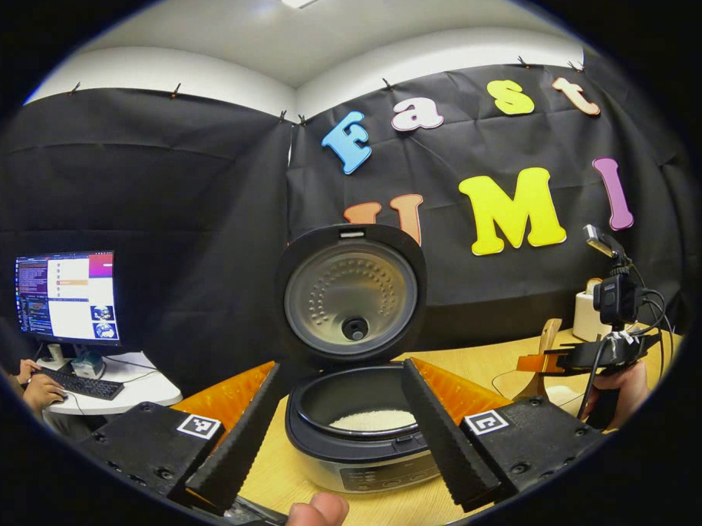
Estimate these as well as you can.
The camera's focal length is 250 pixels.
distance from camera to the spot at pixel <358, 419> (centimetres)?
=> I'd estimate 32.7 cm.
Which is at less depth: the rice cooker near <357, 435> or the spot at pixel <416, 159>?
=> the rice cooker near <357, 435>
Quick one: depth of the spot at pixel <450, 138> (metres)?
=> Estimated at 0.750 m.
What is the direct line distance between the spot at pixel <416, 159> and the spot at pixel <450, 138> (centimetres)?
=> 16.8 cm or so.
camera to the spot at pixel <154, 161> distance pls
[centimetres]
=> Roughly 60.9 cm.
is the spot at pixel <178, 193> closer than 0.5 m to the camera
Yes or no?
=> No.
